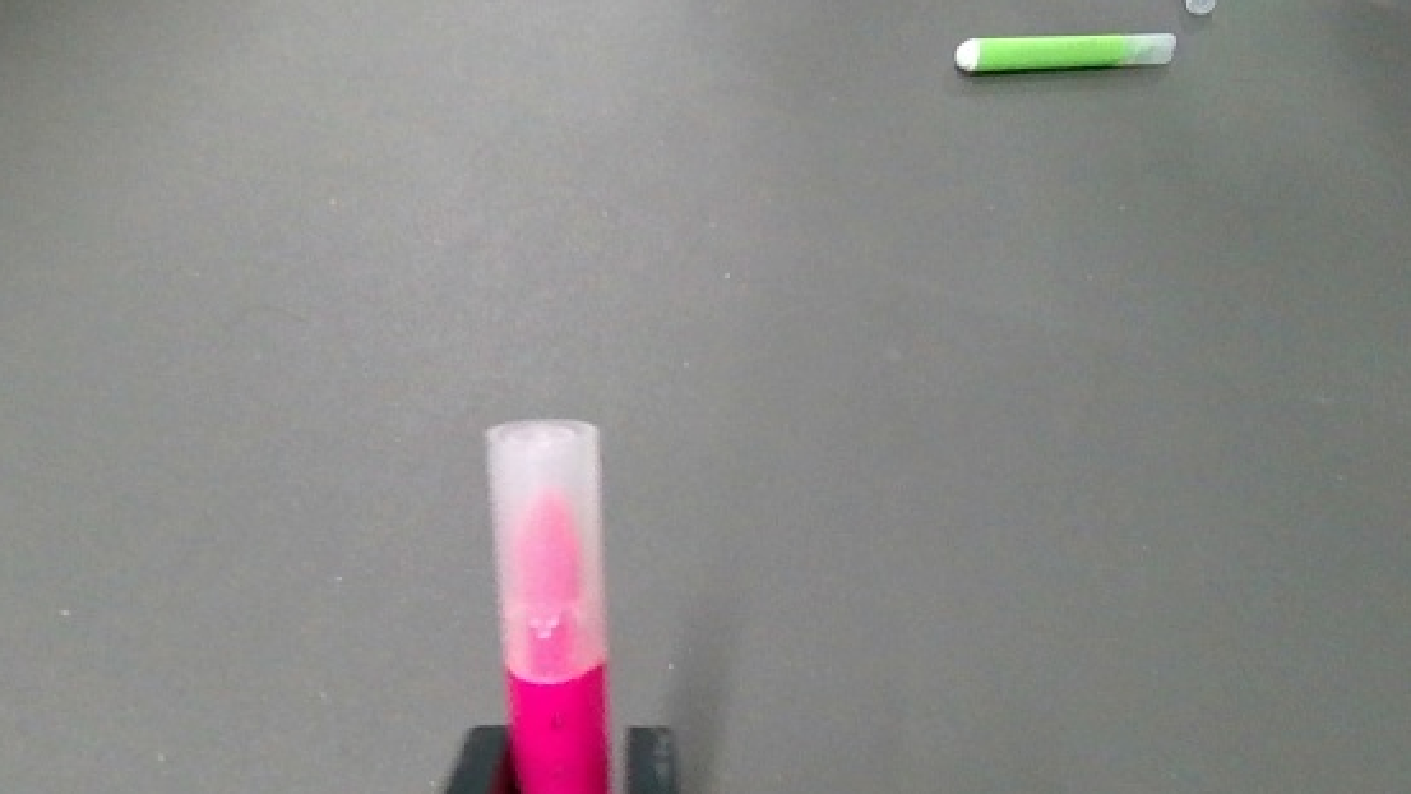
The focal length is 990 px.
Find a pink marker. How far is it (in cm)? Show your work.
Position in the image: (544, 463)
Edge pixels: (510, 741), (604, 737)
Size in the image = sqrt((604 - 510)^2 + (741 - 737)^2) = 94 px
True size ≈ 1.4 cm
Depth = focal length * true size / size in the image = 990 * 1.4 / 94 = 14.7 cm
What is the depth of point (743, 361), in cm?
36.8
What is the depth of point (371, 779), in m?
0.263
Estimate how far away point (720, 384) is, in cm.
36.0
